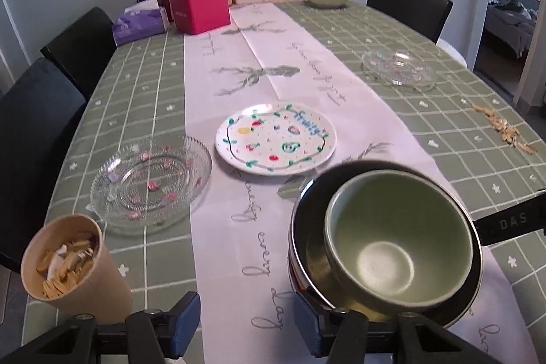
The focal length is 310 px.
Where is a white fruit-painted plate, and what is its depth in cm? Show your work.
Position in the image: (275, 137)
Edge pixels: (214, 141), (336, 136)
Size in the image = √((336 − 214)² + (141 − 136)²) = 122 px
Physical size ≈ 14.7 cm
Depth = focal length × physical size / size in the image = 310 × 14.7 / 122 = 37.4 cm
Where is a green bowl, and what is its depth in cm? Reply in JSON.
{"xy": [397, 237], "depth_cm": 19.7}
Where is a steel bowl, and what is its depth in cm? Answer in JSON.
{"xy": [305, 232], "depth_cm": 18.2}
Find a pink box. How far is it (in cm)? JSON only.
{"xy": [199, 8], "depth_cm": 62.3}
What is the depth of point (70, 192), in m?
0.36
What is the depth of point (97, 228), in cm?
20.4
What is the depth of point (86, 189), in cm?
35.9
